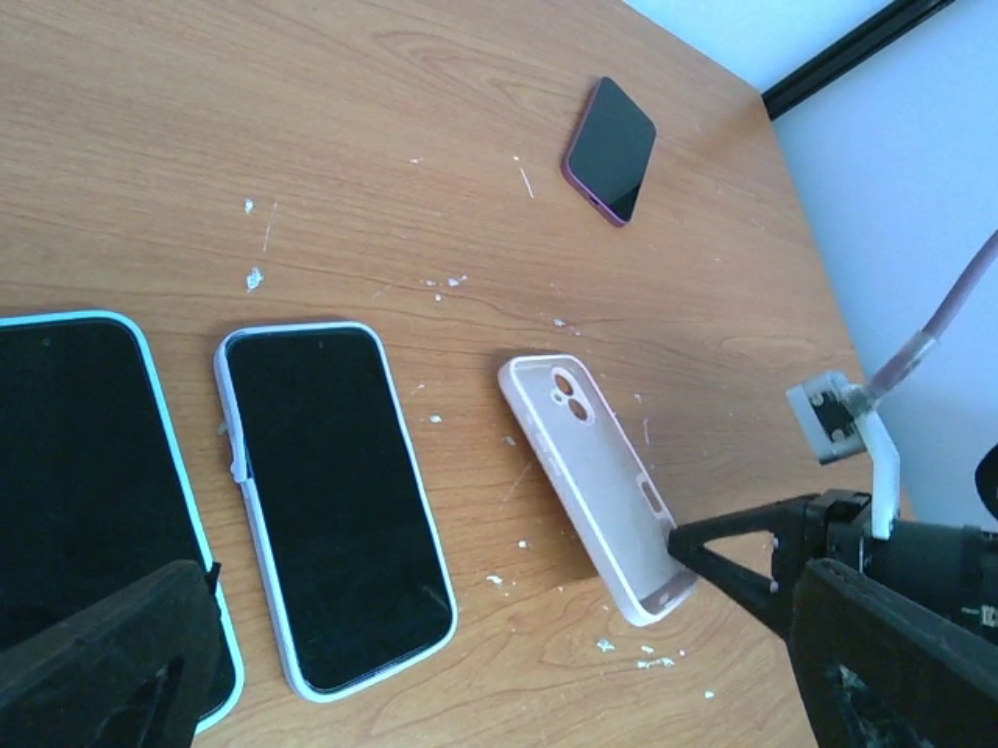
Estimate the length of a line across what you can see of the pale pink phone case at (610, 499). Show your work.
Actual size ≈ 15.4 cm
Edges: (535, 356), (670, 611)
Size in the image = √((670 − 535)² + (611 − 356)²) = 289 px
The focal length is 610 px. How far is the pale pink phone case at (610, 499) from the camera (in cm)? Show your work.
Depth = focal length × actual size ÷ size in the image = 610 × 15.4 ÷ 289 = 32.5 cm
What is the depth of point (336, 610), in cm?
23.9
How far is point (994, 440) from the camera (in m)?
0.631
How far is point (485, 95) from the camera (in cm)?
42.7
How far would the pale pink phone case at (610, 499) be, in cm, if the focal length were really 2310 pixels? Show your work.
Depth = focal length × actual size ÷ size in the image = 2310 × 15.4 ÷ 289 = 123.1 cm
